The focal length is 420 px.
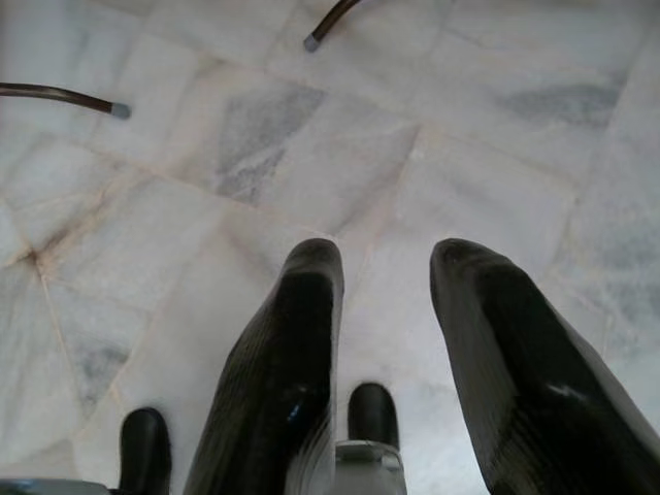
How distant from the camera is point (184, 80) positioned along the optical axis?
822mm

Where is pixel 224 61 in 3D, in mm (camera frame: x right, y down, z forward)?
(-206, -362, 823)

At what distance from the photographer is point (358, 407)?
60.3 cm

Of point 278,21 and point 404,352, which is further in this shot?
point 278,21

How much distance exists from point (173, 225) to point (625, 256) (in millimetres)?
754

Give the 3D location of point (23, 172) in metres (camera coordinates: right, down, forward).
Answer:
(-0.596, -0.135, 0.803)

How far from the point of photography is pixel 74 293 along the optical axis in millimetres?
719

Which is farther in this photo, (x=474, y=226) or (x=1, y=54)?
(x=1, y=54)

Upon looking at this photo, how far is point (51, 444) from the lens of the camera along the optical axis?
0.66 metres

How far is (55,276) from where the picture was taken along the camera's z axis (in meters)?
0.73

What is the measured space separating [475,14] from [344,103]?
1.100 feet

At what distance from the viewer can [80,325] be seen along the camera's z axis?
0.70 metres

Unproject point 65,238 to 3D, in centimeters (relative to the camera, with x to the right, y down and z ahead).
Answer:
(-47.9, -0.5, 74.9)

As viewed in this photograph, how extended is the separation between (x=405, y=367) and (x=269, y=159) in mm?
425

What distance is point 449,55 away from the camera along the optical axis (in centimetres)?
77.4

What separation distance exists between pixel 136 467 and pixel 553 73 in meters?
0.96

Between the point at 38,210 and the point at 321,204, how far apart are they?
0.54 m

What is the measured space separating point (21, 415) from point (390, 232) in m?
0.68

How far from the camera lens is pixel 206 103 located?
0.80 meters

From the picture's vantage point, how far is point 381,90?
75.5cm
